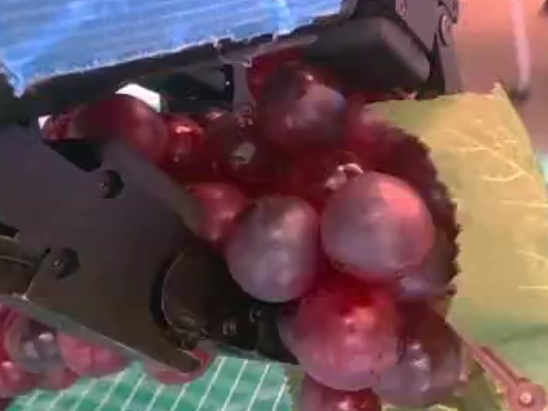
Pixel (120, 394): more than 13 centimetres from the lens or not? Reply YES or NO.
YES

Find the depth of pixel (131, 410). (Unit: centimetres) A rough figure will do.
Around 26 centimetres.

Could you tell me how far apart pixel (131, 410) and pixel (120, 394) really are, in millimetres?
I get 10 millimetres.

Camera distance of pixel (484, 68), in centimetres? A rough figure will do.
Somewhere near 215 centimetres.

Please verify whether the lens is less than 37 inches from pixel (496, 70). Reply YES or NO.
NO

